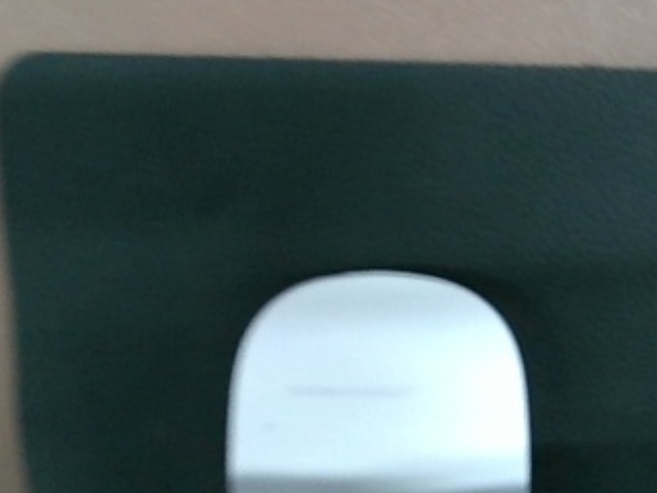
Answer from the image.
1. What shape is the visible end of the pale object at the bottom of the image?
The visible end is a smooth, rounded arch.
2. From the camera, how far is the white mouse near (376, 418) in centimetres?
roughly 15.1cm
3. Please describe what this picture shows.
The picture shows a blurry close-up of a smooth white object resembling a computer mouse, resting on a dark mat with rounded corners on a light brown surface.
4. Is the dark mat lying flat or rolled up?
Lying flat
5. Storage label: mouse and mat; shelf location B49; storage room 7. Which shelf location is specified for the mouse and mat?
Shelf location B49
